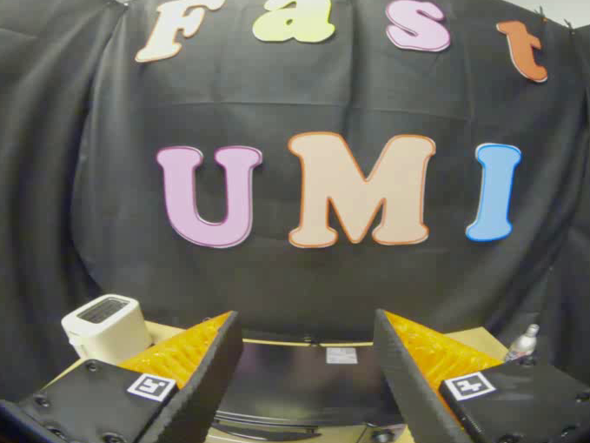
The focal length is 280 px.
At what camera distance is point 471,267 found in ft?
2.217

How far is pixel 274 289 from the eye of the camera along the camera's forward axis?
73.3 cm

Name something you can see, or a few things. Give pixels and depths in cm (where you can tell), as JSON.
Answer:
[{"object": "white toaster", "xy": [105, 325], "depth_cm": 48.0}, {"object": "toaster oven", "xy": [302, 400], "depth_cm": 32.7}, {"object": "small clear bottle", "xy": [523, 343]}]

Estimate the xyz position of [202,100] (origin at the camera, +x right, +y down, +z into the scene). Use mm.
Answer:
(-251, -358, 657)

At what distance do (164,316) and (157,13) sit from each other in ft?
3.814

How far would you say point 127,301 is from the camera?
0.635 metres

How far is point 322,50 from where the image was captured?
0.601 metres

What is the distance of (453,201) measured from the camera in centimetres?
64.3

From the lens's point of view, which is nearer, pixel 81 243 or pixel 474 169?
pixel 474 169

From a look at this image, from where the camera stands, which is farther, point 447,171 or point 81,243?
point 81,243

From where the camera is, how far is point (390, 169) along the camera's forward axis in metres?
0.636

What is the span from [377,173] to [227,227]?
15.82 inches

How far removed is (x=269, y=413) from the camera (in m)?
0.299

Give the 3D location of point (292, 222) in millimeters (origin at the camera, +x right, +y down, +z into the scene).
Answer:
(-7, 3, 690)

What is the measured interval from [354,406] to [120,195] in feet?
2.697

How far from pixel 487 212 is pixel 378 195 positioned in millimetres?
324

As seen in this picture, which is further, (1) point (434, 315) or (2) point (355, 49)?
(1) point (434, 315)

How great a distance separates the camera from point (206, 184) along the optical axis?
0.698 metres
